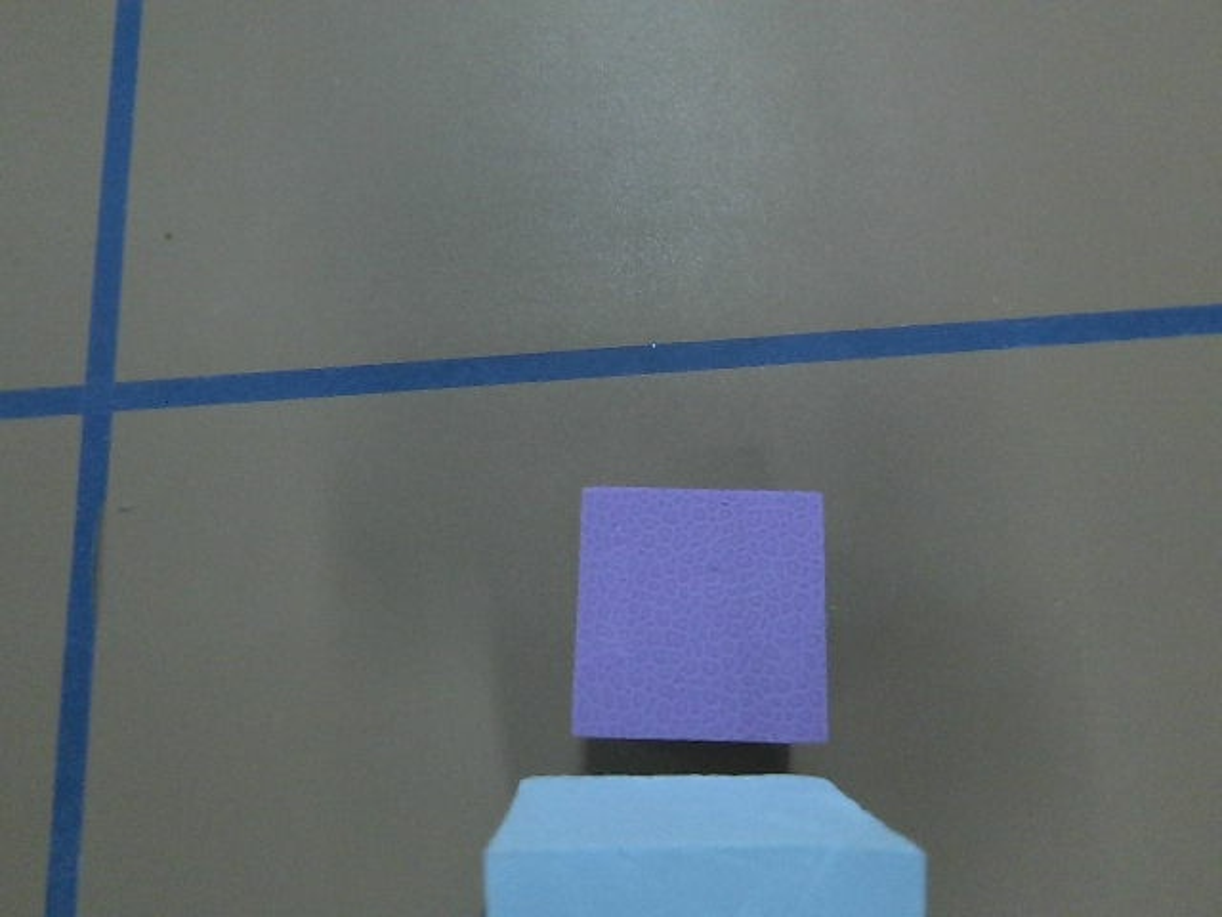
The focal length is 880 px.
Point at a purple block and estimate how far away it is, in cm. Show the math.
Pixel: (701, 631)
Edges: (699, 738), (705, 492)
Span in the image = √((705 - 699)² + (738 - 492)²) = 246 px
True span ≈ 6.2 cm
Distance from the camera = focal length × true span / span in the image = 880 × 6.2 / 246 = 22.2 cm
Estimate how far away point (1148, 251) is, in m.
0.305
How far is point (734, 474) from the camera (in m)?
0.294
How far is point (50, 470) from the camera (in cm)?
30.0
